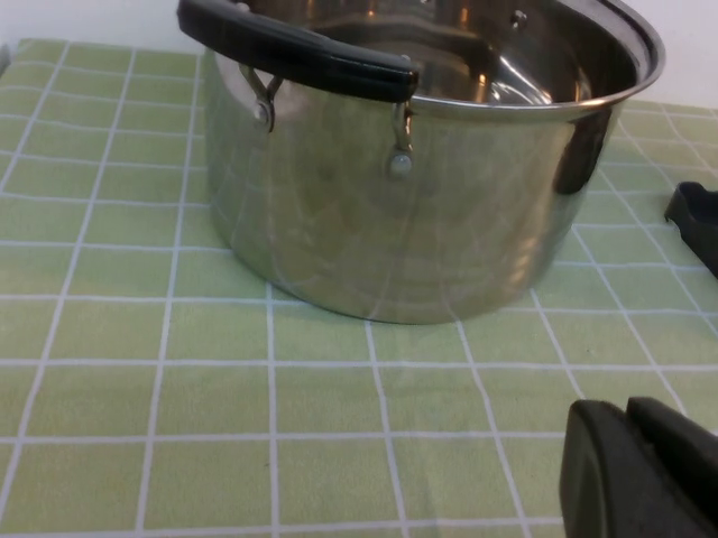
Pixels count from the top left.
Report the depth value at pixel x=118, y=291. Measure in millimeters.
340 millimeters from the camera.
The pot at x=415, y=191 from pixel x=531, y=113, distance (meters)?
About 0.054 meters apart.
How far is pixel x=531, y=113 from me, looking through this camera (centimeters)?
Roughly 25.5 centimeters from the viewpoint.
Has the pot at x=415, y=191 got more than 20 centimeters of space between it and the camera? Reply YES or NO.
YES
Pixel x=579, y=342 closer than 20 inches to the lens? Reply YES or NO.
YES
